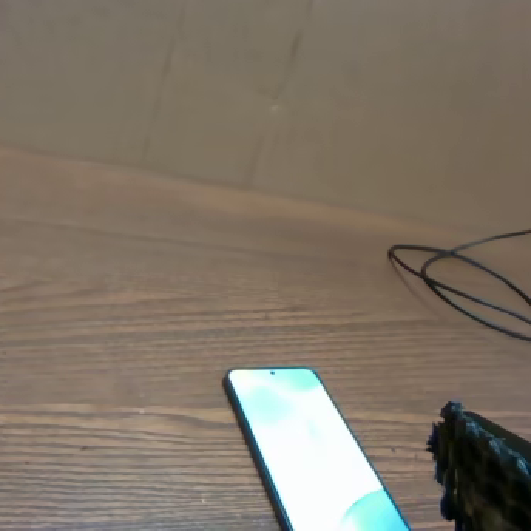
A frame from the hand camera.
Question: Please report the distance between the fingertips and the phone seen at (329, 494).
a: 0.11 m b: 0.23 m c: 0.50 m
Answer: b: 0.23 m

